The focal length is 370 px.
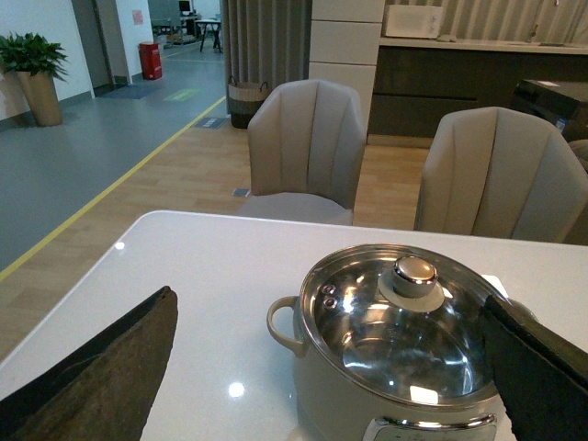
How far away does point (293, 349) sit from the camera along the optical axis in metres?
0.386

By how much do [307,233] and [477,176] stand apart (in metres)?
0.593

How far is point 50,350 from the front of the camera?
508 millimetres

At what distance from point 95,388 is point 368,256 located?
0.439 metres

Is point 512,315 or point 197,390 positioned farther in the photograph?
point 197,390

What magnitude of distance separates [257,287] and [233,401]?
0.732 feet

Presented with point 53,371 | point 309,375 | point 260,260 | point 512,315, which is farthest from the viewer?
point 260,260

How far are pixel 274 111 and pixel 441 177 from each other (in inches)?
24.44

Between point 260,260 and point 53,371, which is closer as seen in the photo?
point 53,371

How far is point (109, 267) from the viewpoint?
2.227ft

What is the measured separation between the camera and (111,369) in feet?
0.228

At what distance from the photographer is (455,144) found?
1021 millimetres

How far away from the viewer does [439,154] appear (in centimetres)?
102.2

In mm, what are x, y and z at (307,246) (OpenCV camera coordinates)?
(28, 42, 753)

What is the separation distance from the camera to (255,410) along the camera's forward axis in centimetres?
43.7

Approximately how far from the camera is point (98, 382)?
6.6 centimetres

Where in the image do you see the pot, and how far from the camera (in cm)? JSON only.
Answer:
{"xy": [340, 395], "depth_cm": 33.8}

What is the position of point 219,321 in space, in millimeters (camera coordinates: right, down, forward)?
(-115, 146, 565)
